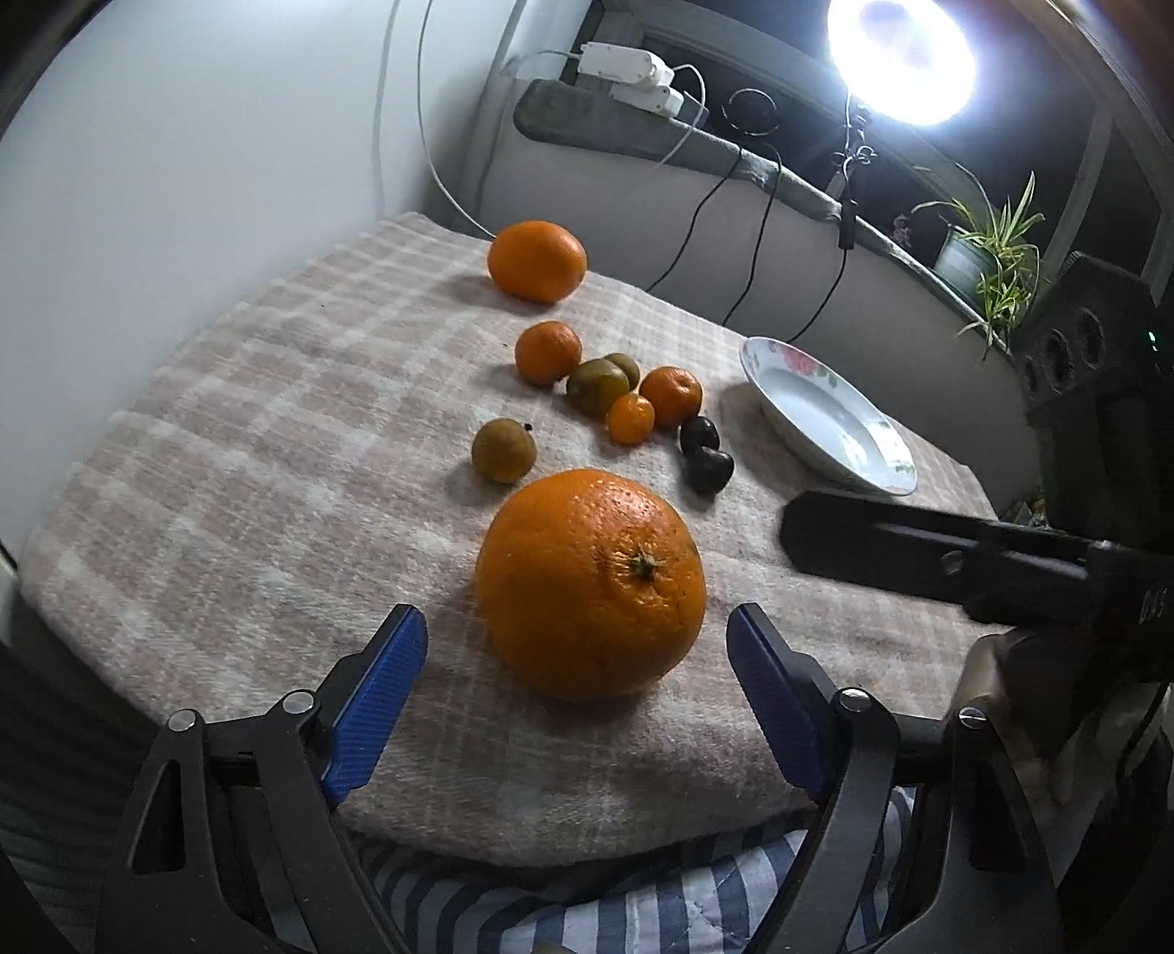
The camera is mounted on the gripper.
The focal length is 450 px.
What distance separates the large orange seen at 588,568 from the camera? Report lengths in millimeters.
Its depth is about 107 mm.
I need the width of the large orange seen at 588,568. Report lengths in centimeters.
I'd put it at 6.3 cm.
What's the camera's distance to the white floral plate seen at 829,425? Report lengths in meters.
Somewhere near 0.346 m.
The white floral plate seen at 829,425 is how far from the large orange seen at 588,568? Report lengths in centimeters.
Around 32.9 cm.
